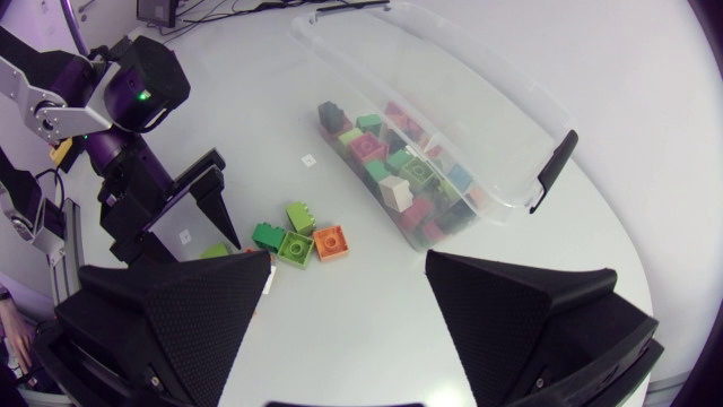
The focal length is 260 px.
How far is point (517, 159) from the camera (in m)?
0.262
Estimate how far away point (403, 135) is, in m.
0.163
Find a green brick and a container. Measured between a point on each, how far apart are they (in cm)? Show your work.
Green brick: at (297, 244), depth ≈ 26.9 cm
Container: at (486, 123), depth ≈ 28.3 cm
Gap across the image ≈ 26.7 cm
Depth gap = 28.3 - 26.9 = 1.4 cm
Distance = √(gap across the image² + depth gap²) = √(26.7² + 1.4²) = 26.7 cm
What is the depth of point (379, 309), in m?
0.256
